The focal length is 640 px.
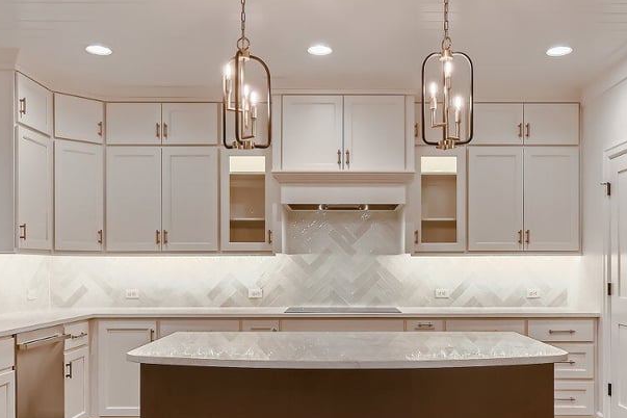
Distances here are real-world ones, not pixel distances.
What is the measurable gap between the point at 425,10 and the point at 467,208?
198 centimetres

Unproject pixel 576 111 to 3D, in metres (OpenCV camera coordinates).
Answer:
(2.18, -0.79, 5.29)

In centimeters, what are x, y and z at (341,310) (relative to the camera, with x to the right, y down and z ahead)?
(23, 82, 508)

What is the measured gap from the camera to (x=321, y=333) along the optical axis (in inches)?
128

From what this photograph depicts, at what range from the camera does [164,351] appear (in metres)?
2.65

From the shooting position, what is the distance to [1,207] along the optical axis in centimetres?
444

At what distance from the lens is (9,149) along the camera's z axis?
4.47 m

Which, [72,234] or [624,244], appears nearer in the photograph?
[624,244]

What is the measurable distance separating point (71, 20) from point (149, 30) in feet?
1.44

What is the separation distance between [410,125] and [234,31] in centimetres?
170

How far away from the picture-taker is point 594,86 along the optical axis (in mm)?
4999

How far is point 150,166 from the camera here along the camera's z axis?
5.35 metres

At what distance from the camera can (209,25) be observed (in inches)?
157

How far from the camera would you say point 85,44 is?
4.34 metres

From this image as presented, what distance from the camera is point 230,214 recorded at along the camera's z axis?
5298 mm

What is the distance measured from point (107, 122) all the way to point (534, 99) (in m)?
3.52

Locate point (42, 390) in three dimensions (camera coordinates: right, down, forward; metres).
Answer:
(-1.74, 1.18, 4.13)

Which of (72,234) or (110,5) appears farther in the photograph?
(72,234)

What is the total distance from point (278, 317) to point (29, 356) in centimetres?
172

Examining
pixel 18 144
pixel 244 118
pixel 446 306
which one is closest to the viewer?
pixel 244 118

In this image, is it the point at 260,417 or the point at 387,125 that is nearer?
the point at 260,417

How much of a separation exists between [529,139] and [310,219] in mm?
1941

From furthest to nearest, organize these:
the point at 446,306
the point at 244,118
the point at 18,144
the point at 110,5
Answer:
the point at 446,306
the point at 18,144
the point at 110,5
the point at 244,118
